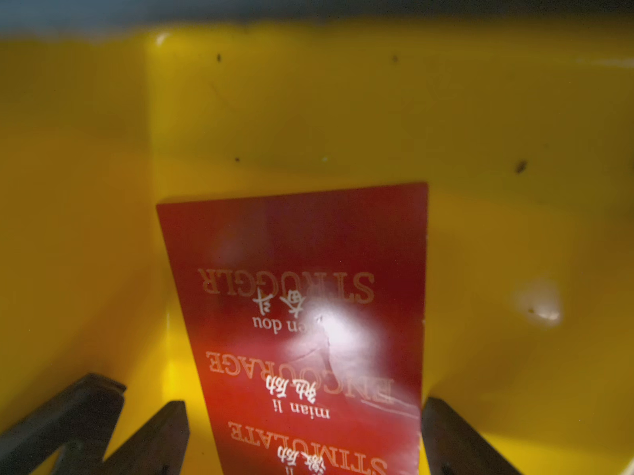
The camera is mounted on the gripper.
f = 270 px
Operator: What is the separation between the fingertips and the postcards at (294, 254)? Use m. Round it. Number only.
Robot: 0.05
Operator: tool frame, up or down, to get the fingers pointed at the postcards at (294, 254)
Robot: up
